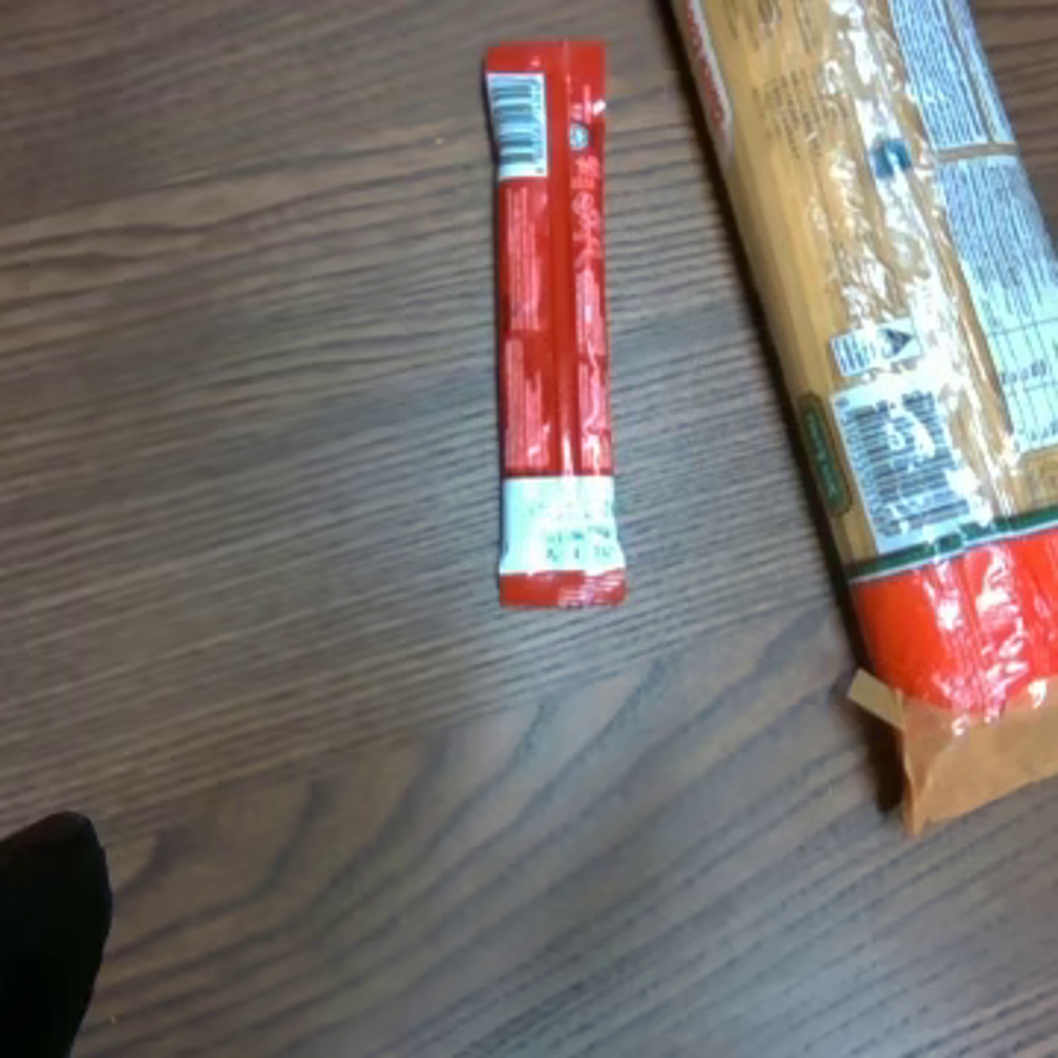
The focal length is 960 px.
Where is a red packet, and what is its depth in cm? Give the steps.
Location: (565, 562)
Edges: (502, 326), (607, 323)
Size in pixels = √((607 − 502)² + (326 − 323)²) = 105 px
Actual size ≈ 2.8 cm
Depth = focal length × actual size ÷ size in pixels = 960 × 2.8 ÷ 105 = 25.6 cm
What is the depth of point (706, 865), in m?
0.25
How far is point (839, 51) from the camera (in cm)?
25.0
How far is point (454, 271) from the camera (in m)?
0.26
